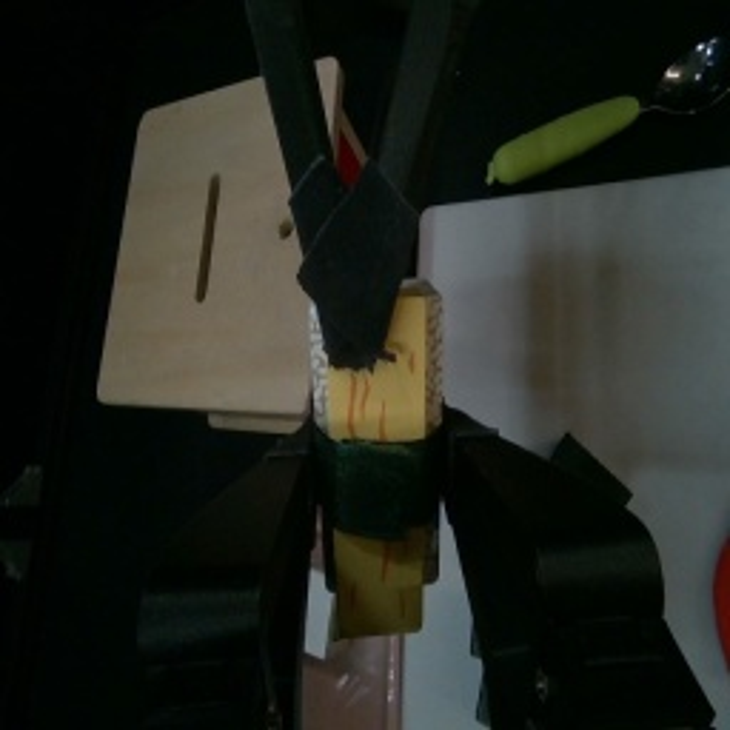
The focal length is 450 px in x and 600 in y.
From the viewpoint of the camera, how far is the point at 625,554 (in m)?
0.073

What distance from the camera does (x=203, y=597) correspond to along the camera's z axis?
70 millimetres

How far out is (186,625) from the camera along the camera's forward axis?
0.227 feet

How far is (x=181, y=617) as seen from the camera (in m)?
0.069

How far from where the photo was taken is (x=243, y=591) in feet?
0.233
